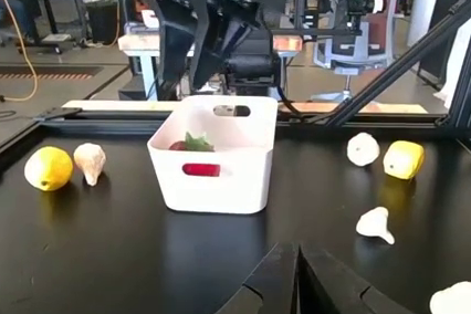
### Which is nearest the camera out of the basket seen at (231, 194) and the yellow lemon seen at (403, 160)?
basket

### Judging by the image, how wide do you think the yellow lemon seen at (403, 160) is, in mm? Leave out the unit.
47

### I'm wondering whether the basket seen at (231, 194) is less wide than 300 millimetres. (Y/N)
Y

